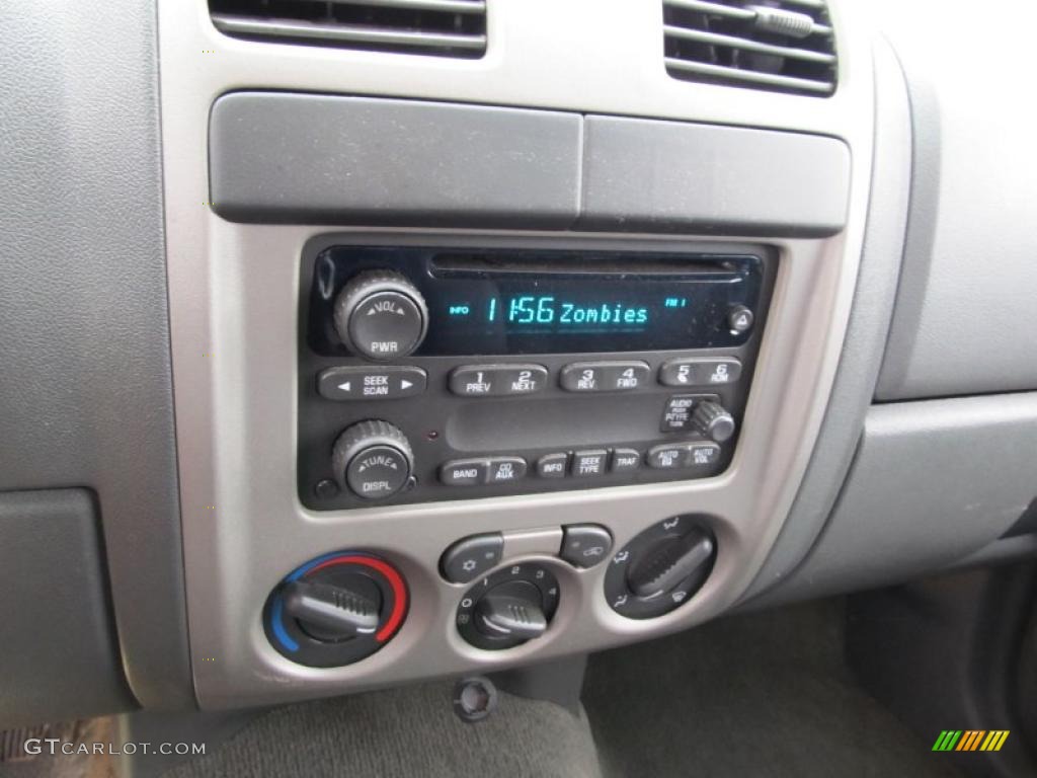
Question: the temperature control dial at x=336, y=609 how wide
(Unit: millimeters)
Answer: 63 millimetres

Question: How far away does the temperature control dial at x=336, y=609 sit from the point where this was shot? (Unit: millimeters)
Answer: 508 millimetres

Question: What does the black knob grip at x=331, y=609 measure lengthwise? (Unit: millimeters)
Answer: 40 millimetres

Question: Tell me how far it is between the radio display screen at x=565, y=300 and the black knob grip at x=331, y=609. (Unit: millimeters)
Answer: 161 millimetres

Question: What is the true 3D distance from the temperature control dial at x=336, y=609 to the car radio head unit at x=522, y=370? (Unit: millimeters)
Answer: 129 millimetres

Question: The radio display screen at x=565, y=300 — how long is it? (Unit: millimeters)
Answer: 173 millimetres

Question: How long is the car radio head unit at x=522, y=370 in reality? (Unit: millimeters)
Answer: 180 millimetres

Question: Distance of the radio display screen at x=565, y=300 from the lens? (Unit: millimeters)
Answer: 479 millimetres

